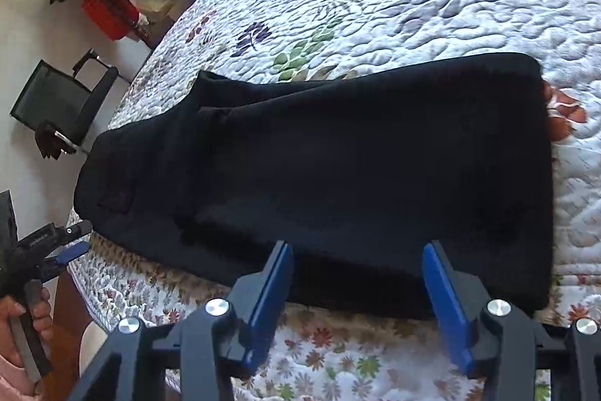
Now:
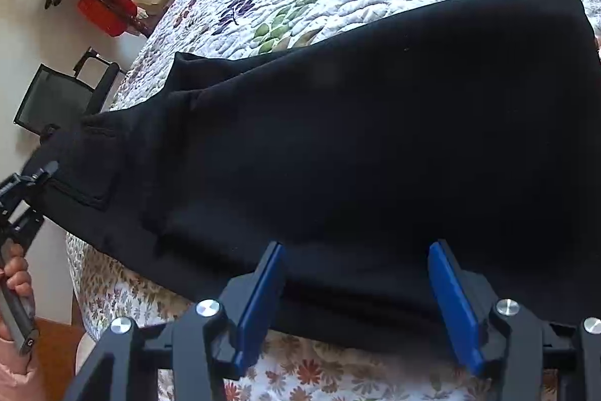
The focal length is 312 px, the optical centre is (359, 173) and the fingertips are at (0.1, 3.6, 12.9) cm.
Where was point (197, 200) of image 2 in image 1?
[225, 198]
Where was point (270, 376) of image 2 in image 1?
[288, 344]
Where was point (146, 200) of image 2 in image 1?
[178, 198]
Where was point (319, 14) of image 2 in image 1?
[334, 52]
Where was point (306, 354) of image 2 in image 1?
[319, 322]
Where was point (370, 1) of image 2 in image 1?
[378, 46]
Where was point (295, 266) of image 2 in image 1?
[309, 251]
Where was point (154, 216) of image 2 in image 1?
[185, 212]
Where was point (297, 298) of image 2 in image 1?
[310, 279]
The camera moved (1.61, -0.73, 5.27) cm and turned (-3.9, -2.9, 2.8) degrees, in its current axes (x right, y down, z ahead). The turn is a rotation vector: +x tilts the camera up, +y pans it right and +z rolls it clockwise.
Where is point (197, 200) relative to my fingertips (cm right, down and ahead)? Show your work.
Match in image 1: (225, 198)
Lens distortion: too large to triangulate
Estimated depth ≈ 18.8 cm
Right of the camera ≈ -10.8 cm
Down from the camera ≈ 1.8 cm
From the fingertips = (right, down, depth) − fingertips = (-10.8, 1.8, 18.8) − (0.1, 3.6, 12.9) = (-10.9, -1.8, 5.9) cm
Would closing now pinch that exact spot? no
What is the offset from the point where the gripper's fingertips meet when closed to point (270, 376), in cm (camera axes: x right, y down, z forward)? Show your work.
Match in image 1: (288, 344)
Lens distortion: too large to triangulate
Estimated depth ≈ 13.8 cm
Right of the camera ≈ -4.8 cm
Down from the camera ≈ 11.0 cm
From the fingertips = (right, down, depth) − fingertips = (-4.8, 11.0, 13.8) − (0.1, 3.6, 12.9) = (-4.9, 7.4, 0.9) cm
Would closing now pinch that exact spot? no
